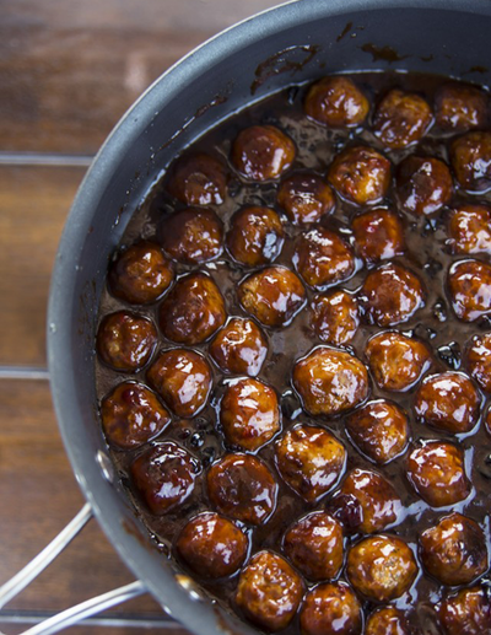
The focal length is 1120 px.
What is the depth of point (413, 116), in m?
0.489
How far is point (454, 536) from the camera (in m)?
0.446
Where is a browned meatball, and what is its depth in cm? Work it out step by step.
Position in the image: (269, 591)
Opposite edges: (264, 552), (274, 630)
Apparent size = √((274 - 264)² + (630 - 552)²) = 79 px
Real size ≈ 3.1 cm
Depth = focal length × real size / apparent size = 1120 × 3.1 / 79 = 43.9 cm
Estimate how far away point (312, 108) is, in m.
0.495
